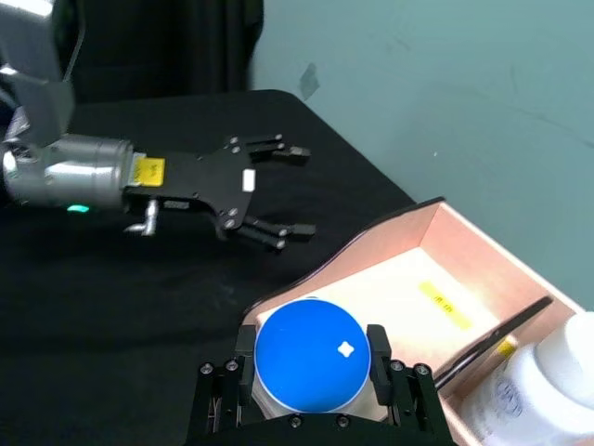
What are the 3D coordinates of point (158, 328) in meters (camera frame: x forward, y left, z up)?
(0.339, 0.127, -0.098)

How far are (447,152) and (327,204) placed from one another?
0.175 metres

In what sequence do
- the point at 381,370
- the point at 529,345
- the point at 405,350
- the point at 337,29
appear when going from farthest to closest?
the point at 337,29, the point at 405,350, the point at 529,345, the point at 381,370

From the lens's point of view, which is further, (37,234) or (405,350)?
(37,234)

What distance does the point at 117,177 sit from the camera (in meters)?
0.265

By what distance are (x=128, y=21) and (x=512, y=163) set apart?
0.752 m

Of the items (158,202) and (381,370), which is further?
(158,202)

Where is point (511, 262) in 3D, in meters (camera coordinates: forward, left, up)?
(0.269, -0.161, -0.029)

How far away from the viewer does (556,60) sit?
0.352 meters

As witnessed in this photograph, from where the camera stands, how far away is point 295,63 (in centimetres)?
76.0

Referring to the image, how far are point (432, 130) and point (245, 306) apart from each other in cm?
34.4

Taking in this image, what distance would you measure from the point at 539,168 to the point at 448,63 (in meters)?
0.170

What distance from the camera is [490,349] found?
22.3 centimetres

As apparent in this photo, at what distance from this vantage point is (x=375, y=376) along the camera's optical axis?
0.142 meters

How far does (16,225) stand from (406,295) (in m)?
0.425

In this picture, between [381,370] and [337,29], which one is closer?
[381,370]

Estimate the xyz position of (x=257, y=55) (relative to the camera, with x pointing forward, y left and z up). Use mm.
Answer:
(904, 92, 417)

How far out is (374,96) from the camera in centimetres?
58.3

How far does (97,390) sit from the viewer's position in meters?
0.291

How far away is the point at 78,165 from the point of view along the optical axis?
0.259 meters

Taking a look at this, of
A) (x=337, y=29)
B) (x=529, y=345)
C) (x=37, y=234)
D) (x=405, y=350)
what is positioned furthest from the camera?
(x=337, y=29)

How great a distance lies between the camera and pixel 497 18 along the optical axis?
0.389 metres

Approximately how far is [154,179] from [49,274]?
18.6 cm
